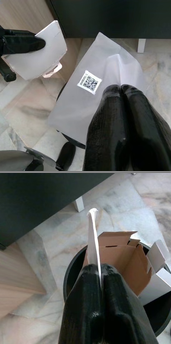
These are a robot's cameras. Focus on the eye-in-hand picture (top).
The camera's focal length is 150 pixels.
From this vantage point, how far off is the QR label at column 95, row 84 in centimeters? Answer in JSON. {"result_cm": 12.8}
Can you estimate how wide the QR label at column 95, row 84 actually is in centimeters? Answer in JSON. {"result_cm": 1.6}
